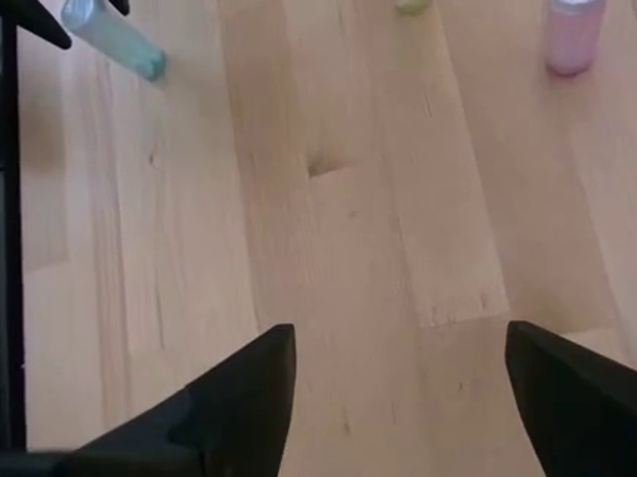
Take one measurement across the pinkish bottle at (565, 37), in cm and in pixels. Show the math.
Real span: about 2.4 cm
Edge pixels: (547, 37), (599, 37)
Span in the image = 599 - 547 = 52 px
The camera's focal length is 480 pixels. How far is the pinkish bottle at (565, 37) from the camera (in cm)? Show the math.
Depth = focal length * real span / span in the image = 480 * 2.4 / 52 = 22.2 cm
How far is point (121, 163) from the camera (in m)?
0.329
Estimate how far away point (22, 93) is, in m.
0.373
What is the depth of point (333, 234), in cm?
27.2
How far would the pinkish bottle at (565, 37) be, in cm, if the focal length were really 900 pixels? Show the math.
Depth = focal length * real span / span in the image = 900 * 2.4 / 52 = 41.5 cm
